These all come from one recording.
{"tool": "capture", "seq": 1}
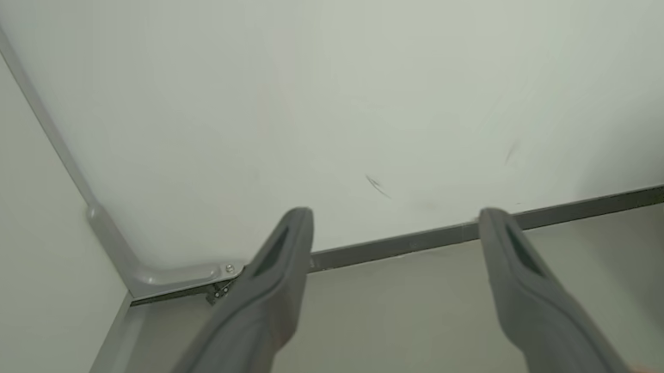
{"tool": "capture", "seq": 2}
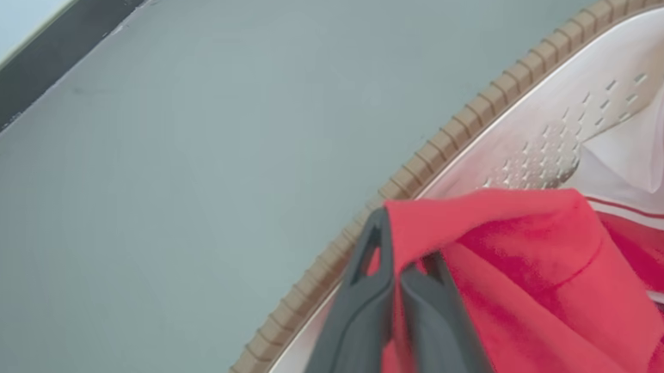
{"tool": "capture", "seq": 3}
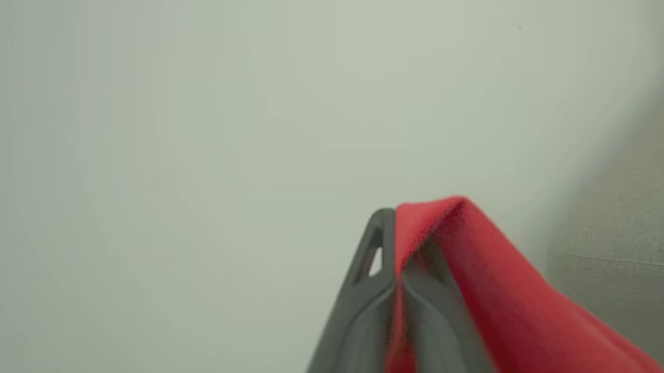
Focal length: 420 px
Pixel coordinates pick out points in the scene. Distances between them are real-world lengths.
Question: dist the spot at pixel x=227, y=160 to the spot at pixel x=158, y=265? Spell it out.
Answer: seventeen centimetres

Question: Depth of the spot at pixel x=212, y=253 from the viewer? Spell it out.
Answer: sixty-three centimetres

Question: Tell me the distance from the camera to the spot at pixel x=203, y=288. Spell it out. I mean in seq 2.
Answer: thirty-five centimetres

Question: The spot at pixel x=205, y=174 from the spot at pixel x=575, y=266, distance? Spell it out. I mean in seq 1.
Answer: seventy-one centimetres

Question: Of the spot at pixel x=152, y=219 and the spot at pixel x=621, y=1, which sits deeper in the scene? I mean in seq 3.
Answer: the spot at pixel x=621, y=1

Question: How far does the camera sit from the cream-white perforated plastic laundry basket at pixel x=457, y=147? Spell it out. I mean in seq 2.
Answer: fifteen centimetres

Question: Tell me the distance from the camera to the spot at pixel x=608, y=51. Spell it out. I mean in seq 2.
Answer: fifteen centimetres

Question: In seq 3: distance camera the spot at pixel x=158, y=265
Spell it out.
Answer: sixty-one centimetres

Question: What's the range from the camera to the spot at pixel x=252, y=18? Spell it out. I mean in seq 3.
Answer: sixty-four centimetres

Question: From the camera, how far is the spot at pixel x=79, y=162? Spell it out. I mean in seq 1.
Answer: seventy-eight centimetres

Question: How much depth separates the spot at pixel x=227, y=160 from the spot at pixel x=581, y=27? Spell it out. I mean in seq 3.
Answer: twenty-three centimetres

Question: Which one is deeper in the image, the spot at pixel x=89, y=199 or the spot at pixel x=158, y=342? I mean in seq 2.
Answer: the spot at pixel x=89, y=199

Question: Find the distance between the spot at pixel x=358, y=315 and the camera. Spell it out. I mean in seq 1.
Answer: seventy-five centimetres

